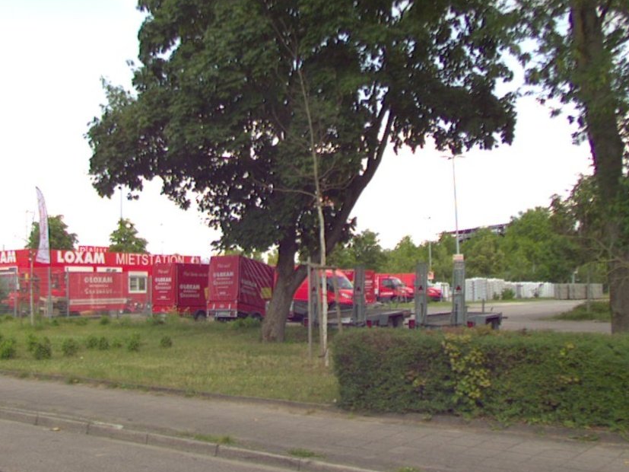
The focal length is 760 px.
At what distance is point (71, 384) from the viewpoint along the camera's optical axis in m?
12.0

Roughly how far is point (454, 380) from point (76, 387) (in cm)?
636

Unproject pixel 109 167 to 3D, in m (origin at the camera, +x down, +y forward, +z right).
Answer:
(-1.62, 18.23, -5.02)

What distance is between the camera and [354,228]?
20.4 meters

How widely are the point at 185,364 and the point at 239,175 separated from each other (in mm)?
8425

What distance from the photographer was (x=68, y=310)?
3238 centimetres

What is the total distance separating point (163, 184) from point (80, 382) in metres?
11.4

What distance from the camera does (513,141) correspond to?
20.2m

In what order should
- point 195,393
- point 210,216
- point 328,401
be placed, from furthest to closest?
point 210,216 → point 195,393 → point 328,401

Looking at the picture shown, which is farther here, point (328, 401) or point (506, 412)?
point (328, 401)

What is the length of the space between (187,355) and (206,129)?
17.2 feet

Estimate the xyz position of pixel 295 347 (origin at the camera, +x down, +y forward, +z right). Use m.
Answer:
(2.67, 18.60, -0.50)

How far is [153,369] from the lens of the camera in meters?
14.0

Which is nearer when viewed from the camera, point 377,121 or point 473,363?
point 473,363

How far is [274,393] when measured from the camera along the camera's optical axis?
10637 millimetres

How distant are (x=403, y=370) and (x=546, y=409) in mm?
1555

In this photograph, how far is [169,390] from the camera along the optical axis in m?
11.1

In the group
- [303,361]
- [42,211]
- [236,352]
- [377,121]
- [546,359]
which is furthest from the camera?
[42,211]

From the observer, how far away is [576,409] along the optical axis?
800cm

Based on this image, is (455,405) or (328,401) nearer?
(455,405)

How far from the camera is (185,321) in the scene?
2684cm

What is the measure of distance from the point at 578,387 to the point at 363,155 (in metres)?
9.13

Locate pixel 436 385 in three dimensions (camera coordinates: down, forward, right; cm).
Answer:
(162, 856, 134)
